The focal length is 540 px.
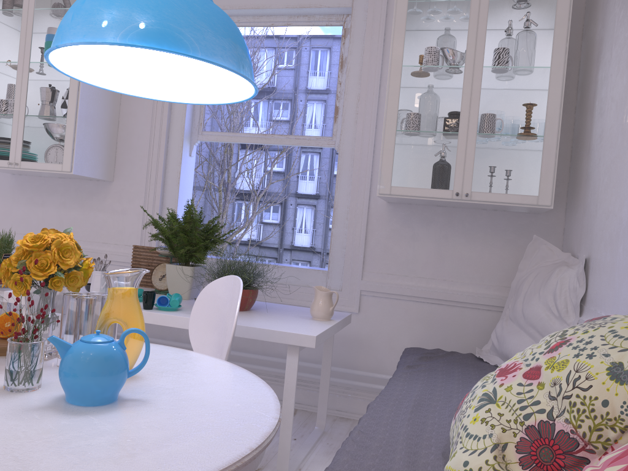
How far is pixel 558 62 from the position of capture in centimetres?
251

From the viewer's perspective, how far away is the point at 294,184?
674 cm

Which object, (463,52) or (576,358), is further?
(463,52)

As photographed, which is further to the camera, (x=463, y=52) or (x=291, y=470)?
(x=463, y=52)

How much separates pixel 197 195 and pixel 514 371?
20.6 feet

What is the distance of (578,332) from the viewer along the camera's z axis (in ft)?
3.70

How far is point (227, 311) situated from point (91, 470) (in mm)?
1143

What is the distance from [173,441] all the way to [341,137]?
247 cm

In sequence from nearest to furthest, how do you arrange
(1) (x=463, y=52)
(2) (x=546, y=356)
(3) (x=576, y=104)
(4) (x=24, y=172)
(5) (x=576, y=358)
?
(5) (x=576, y=358) < (2) (x=546, y=356) < (1) (x=463, y=52) < (3) (x=576, y=104) < (4) (x=24, y=172)

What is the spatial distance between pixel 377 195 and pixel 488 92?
72 cm

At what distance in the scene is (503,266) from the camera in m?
2.93

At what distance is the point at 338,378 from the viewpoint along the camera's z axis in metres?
3.09

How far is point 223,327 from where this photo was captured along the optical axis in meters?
1.99

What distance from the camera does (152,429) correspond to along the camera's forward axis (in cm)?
102

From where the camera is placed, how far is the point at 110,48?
1661 mm

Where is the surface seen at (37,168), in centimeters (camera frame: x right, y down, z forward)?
(-165, -40, 324)

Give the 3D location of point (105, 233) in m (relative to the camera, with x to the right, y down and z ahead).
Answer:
(-1.37, -0.01, 3.57)

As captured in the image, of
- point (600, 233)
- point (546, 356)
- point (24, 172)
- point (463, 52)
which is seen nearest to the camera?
point (546, 356)

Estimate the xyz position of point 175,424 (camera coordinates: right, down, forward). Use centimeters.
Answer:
(-27, 37, 106)

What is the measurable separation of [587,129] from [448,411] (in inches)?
60.9

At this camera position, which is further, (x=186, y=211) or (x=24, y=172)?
(x=24, y=172)

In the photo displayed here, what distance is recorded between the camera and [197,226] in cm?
275

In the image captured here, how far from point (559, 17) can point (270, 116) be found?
1.71 metres
